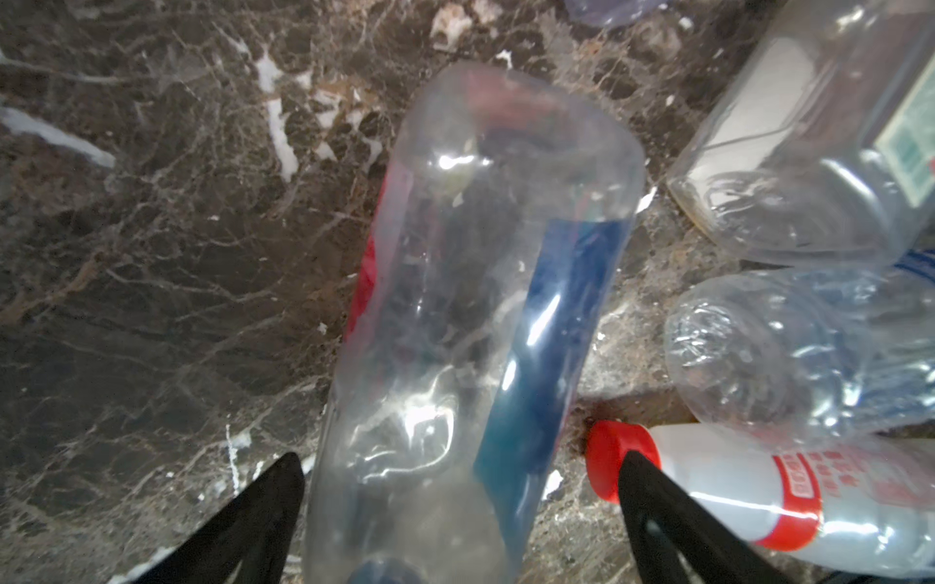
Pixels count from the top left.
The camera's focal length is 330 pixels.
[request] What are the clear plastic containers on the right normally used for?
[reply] Holding drinks
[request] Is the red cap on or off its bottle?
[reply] On
[request] Using the camera on my hand, how far up or down is the red-capped bottle at (758, 496) from where I point (mm)? No need to be exact. Leave out the unit. Use signs: + is down.
[reply] 39
[request] What left-right shift would put the TCP in line with the red-capped bottle at (758, 496) (mm)? No need to be exact. Leave out the unit. Count right as positive.
[reply] 117
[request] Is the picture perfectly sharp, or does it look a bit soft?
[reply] A bit soft and blurry
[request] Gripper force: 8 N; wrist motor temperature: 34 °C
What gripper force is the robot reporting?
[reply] The gripper force is 8 N.
